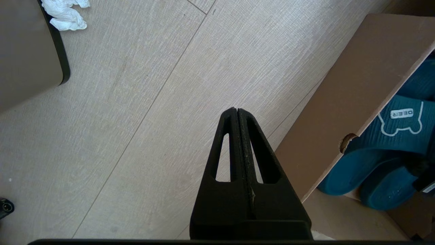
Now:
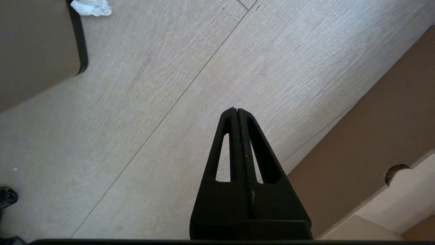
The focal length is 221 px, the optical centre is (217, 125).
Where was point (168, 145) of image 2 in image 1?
[151, 143]
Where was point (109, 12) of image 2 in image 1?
[85, 26]
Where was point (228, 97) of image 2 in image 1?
[200, 92]
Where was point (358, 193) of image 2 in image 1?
[320, 165]
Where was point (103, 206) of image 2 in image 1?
[96, 208]
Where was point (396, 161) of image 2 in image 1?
[346, 132]
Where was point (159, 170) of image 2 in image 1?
[146, 168]
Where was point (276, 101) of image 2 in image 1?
[243, 93]
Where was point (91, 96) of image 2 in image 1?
[76, 103]
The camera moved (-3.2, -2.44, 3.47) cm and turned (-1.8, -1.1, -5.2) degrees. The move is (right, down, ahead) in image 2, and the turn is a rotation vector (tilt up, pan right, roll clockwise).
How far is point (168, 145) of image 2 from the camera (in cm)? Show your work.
Same point in image 1: (151, 143)
Lens distortion: small
Corrected for the turn = (151, 143) rotated by (1.8, 1.1, 5.2) degrees = (155, 130)
Shift in y = 130 - 145 = -15 px
Pixels from centre = 130 - 125 = 5 px
Depth = (focal length · move down - pixels from centre · move ahead) / shift = (221 · (-2.44) - 5 · 3.47) / (-15) = (-539.24 - 17.35) / (-15) = -556.59 / (-15) = 37.1 cm
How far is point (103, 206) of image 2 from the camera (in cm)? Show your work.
Same point in image 1: (96, 208)
Lens distortion: small
Corrected for the turn = (96, 208) rotated by (1.8, 1.1, 5.2) degrees = (96, 189)
Shift in y = 189 - 206 = -17 px
Pixels from centre = 189 - 125 = 64 px
Depth = (focal length · move down - pixels from centre · move ahead) / shift = (221 · (-2.44) - 64 · 3.47) / (-17) = (-539.24 - 222.08) / (-17) = -761.32 / (-17) = 44.8 cm
